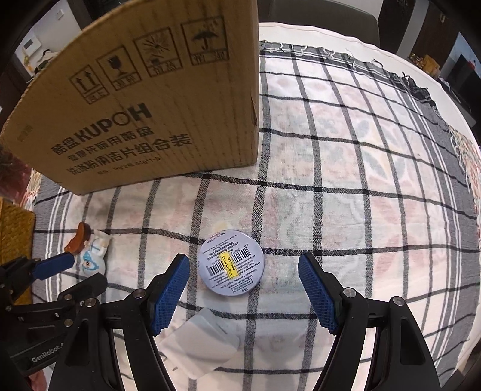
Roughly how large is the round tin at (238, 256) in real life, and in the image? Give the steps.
Real size: about 4.8 cm
Endpoints: (204, 282), (258, 243)
Apparent size = sqrt((258 - 204)^2 + (282 - 243)^2) = 67 px
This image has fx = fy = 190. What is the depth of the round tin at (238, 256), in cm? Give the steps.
Distance from the camera = focal length * real size / apparent size = 190 * 4.8 / 67 = 13.6 cm
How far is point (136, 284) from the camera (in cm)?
14.3
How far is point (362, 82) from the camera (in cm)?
20.9
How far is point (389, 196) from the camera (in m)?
0.152
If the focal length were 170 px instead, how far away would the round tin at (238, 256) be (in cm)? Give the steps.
Distance from the camera = focal length * real size / apparent size = 170 * 4.8 / 67 = 12.2 cm
